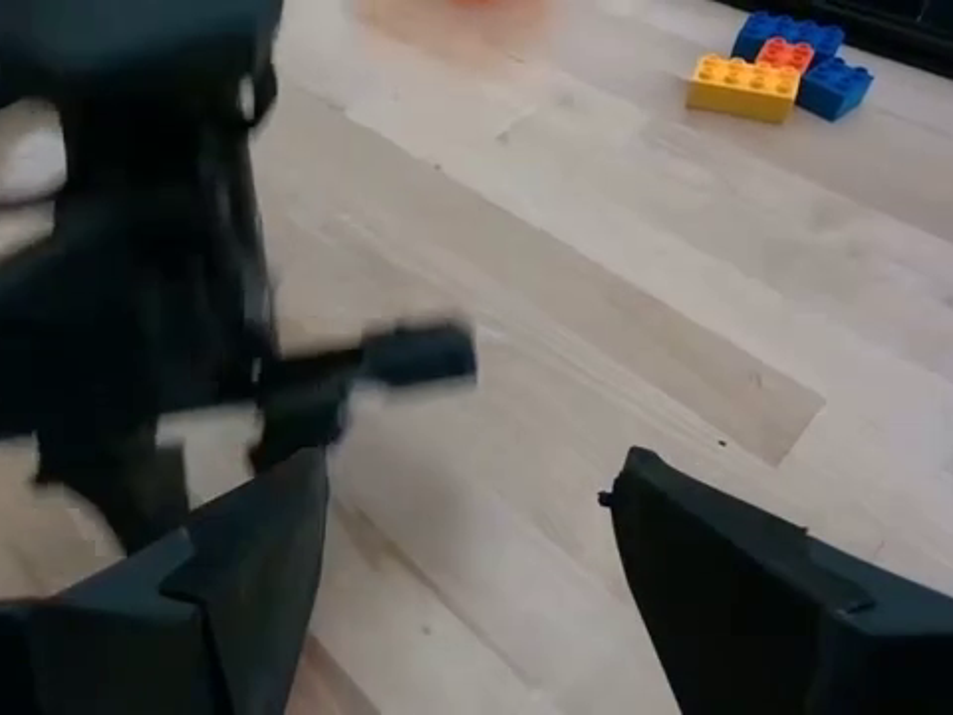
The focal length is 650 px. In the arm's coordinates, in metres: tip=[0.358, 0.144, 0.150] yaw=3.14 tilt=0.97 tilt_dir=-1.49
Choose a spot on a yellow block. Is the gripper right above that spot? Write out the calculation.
Yellow block: at (737, 88)
Spot straight below the gripper: (498, 653)
Error right in the image ≈ 0.178 m
Error up in the image ≈ 0.332 m
Image right, in the arm's axes = (cos(yaw), sin(yaw)) = (cos(3.14), sin(3.14)) = (-1.000, 0.002)
Image up, in the arm's axes = (-sin(yaw), cos(yaw)) = (-0.002, -1.000)
Move = error right · image right + error up · image up = 0.178 · (-1.000, 0.002) + 0.332 · (-0.002, -1.000) = (-0.179, -0.332) m
New position = tip + move = (0.358, 0.144) + (-0.179, -0.332) = (0.179, -0.188) m
Length of the move = √((-0.179)² + (-0.332)²) = 0.377 m
Lined up (within 0.02 m)? 0.377 ≥ 0.02, so no
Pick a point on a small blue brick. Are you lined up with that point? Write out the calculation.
Small blue brick: at (834, 82)
Spot straight below the gripper: (498, 653)
Error right in the image ≈ 0.238 m
Error up in the image ≈ 0.330 m
Image right, in the arm's axes = (cos(yaw), sin(yaw)) = (cos(3.14), sin(3.14)) = (-1.000, 0.002)
Image up, in the arm's axes = (-sin(yaw), cos(yaw)) = (-0.002, -1.000)
Move = error right · image right + error up · image up = 0.238 · (-1.000, 0.002) + 0.330 · (-0.002, -1.000) = (-0.239, -0.330) m
New position = tip + move = (0.358, 0.144) + (-0.239, -0.330) = (0.119, -0.186) m
Length of the move = √((-0.239)² + (-0.330)²) = 0.407 m
Lined up (within 0.02 m)? 0.407 ≥ 0.02, so no
